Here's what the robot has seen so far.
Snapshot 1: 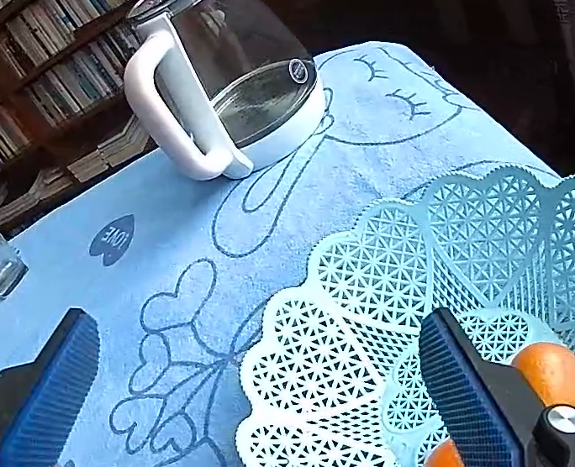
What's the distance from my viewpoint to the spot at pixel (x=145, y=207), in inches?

21.4 in.

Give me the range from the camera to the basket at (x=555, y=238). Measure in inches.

9.8 in.

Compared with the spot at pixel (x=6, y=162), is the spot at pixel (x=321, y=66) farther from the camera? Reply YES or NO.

NO.

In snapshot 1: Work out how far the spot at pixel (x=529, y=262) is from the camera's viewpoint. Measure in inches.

10.3 in.

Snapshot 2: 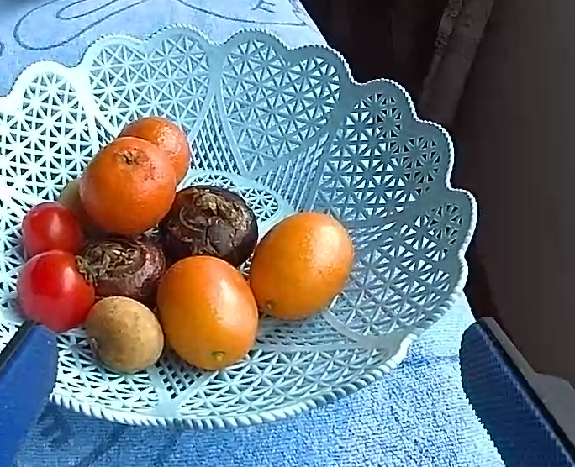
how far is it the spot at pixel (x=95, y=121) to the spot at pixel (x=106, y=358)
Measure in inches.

5.4 in.

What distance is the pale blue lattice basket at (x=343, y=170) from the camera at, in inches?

9.9 in.

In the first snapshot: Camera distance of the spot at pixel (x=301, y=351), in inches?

10.9 in.

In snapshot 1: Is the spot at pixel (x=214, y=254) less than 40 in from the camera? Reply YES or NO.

YES.

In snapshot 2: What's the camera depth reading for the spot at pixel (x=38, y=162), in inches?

8.8 in.

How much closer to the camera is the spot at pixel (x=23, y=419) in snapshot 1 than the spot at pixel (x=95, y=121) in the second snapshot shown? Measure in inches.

6.7 in.

